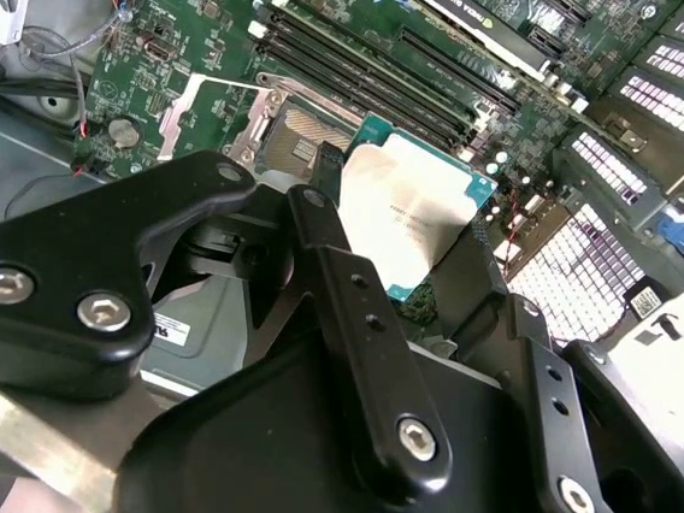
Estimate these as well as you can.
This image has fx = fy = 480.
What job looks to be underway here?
Installing or removing a CPU
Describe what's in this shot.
A black robotic gripper holds a processor with a silver metal lid over a green circuit board inside an open computer case.
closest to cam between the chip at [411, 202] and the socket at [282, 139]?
chip
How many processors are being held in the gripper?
The gripper is holding one processor.
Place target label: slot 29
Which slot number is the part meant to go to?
Slot 29
